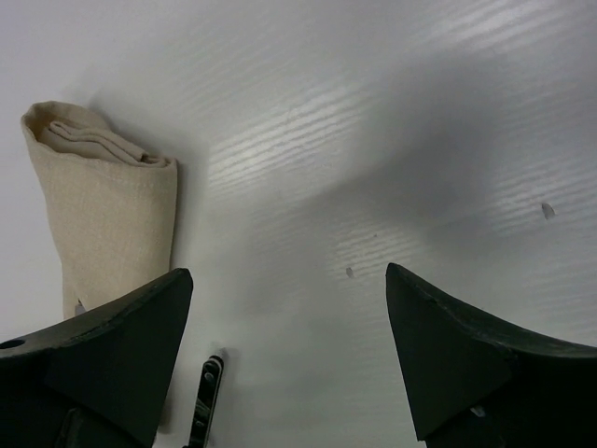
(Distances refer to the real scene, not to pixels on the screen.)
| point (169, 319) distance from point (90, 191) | 11.8 centimeters |
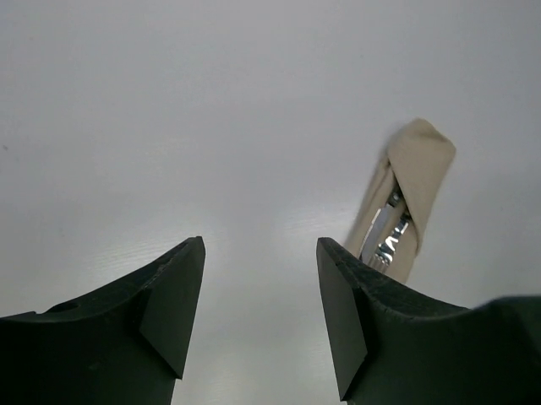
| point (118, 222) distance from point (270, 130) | 23.0 centimeters |
